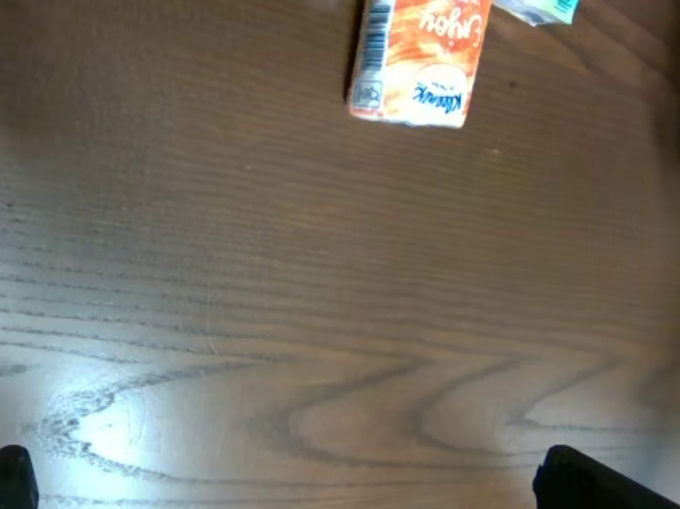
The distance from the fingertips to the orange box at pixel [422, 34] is 20 cm.
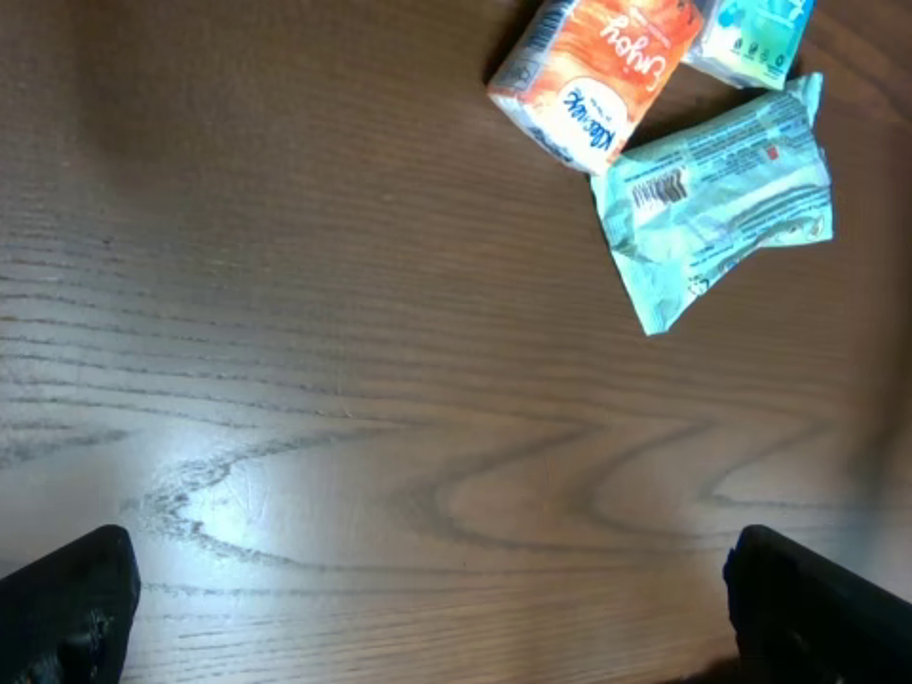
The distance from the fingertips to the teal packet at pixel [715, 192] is 23 cm.
